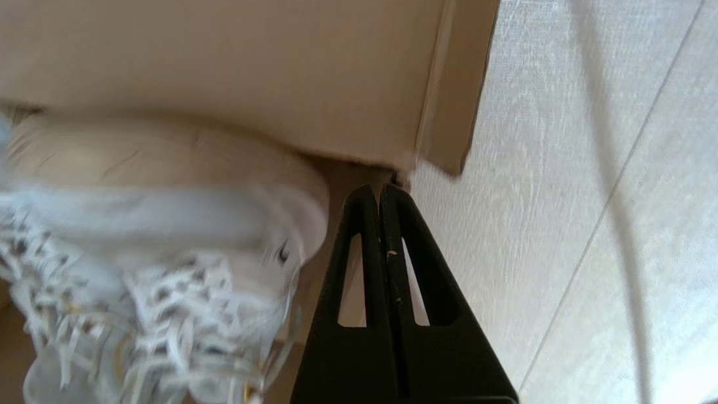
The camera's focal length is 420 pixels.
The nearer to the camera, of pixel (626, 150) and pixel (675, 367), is pixel (626, 150).
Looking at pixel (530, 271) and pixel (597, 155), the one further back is pixel (530, 271).
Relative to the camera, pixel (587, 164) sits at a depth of 0.300m.
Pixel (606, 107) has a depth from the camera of 0.273m.
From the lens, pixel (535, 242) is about 0.346m away.
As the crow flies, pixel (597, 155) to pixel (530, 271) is 0.118m.
